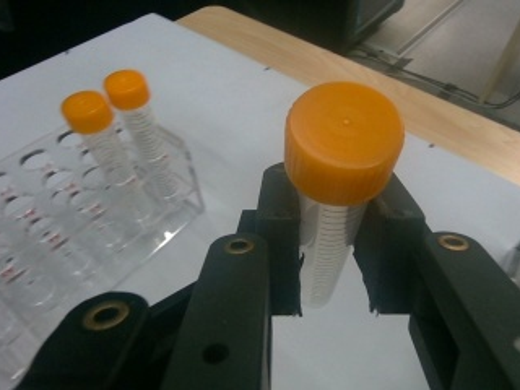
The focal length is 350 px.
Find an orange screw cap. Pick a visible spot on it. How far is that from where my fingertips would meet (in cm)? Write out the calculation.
Where the fingertips would meet: pixel (328, 215), depth: about 11.2 cm
Orange screw cap: pixel (127, 90), depth: about 17.7 cm
Forward = object depth - fingertip depth = 17.7 - 11.2 = 6.5 cm
Right of the fingertips: about -9.6 cm
Down from the fingertips: about -5.9 cm
Distance = sqrt(forward^2 + right^2 + down^2) = sqrt(6.5^2 + (-9.6)^2 + (-5.9)^2) = 13.0 cm
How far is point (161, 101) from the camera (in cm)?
35.7
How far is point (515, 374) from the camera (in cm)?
4.5
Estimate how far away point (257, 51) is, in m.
0.46
